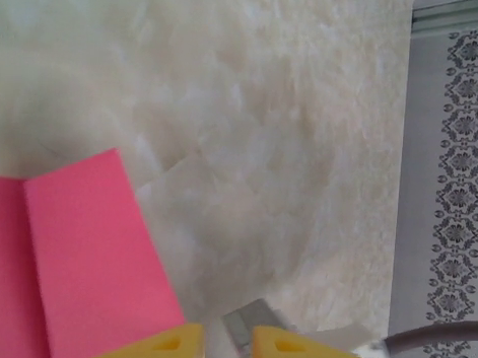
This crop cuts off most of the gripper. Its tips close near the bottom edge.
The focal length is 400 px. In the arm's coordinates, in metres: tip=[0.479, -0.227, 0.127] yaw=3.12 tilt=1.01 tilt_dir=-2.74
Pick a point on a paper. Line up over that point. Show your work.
Paper: pixel (9, 276)
Where the gripper would land: (7, 272)
Offset right in the image ≈ 0.000 m
Offset up in the image ≈ -0.002 m
Image right, in the arm's axes = (cos(yaw), sin(yaw)) = (cos(3.12), sin(3.12)) = (-1.000, 0.022)
Image up, in the arm's axes = (-sin(yaw), cos(yaw)) = (-0.022, -1.000)
Move = offset right * image right + offset up * image up = 0.000 * (-1.000, 0.022) + (-0.002) * (-0.022, -1.000) = (0.000, 0.002) m
New position = tip + move = (0.479, -0.227) + (0.000, 0.002) = (0.479, -0.225) m
Distance to move = sqrt(0.000^2 + 0.002^2) = 0.002 m
Lined up before the move (within 0.02 m)? 0.002 < 0.02, so yes
